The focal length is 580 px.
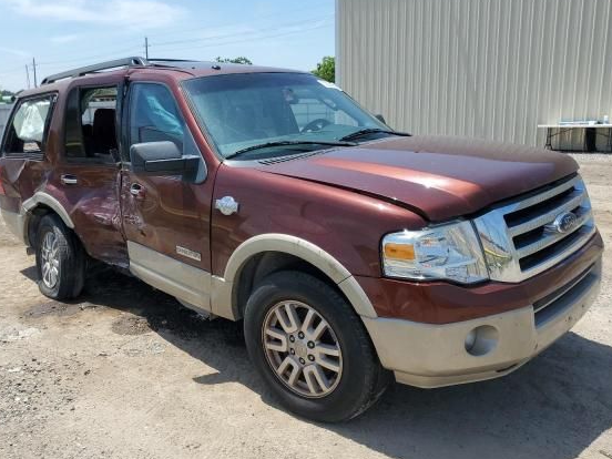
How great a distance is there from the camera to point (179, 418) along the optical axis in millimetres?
3307

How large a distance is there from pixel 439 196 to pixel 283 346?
1210mm

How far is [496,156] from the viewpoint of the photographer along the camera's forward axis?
3.33 m

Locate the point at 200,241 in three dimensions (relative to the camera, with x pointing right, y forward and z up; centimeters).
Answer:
(-67, 365, -7)

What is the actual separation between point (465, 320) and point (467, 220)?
0.46 meters

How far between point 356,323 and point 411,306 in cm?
32

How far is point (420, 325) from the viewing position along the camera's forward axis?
2.66 meters

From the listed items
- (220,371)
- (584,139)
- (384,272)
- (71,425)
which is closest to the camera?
(384,272)

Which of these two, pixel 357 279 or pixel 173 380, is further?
pixel 173 380

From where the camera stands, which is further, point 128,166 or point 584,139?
point 584,139

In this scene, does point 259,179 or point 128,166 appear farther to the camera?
point 128,166

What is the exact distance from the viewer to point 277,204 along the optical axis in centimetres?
311

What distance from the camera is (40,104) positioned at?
5437mm

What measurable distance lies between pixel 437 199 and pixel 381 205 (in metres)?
0.25

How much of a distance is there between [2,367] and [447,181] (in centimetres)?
322

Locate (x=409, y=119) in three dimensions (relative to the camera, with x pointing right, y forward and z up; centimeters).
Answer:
(337, 1911, 359)

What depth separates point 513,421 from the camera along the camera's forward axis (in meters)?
3.19

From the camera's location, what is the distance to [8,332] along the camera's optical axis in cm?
461

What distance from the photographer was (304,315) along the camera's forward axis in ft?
10.3

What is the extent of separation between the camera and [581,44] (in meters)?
15.1

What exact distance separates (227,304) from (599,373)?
2344 mm

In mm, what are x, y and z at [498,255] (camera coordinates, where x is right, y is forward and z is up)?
(883, 2707, -120)

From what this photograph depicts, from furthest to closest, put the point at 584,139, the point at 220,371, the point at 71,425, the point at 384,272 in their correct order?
1. the point at 584,139
2. the point at 220,371
3. the point at 71,425
4. the point at 384,272
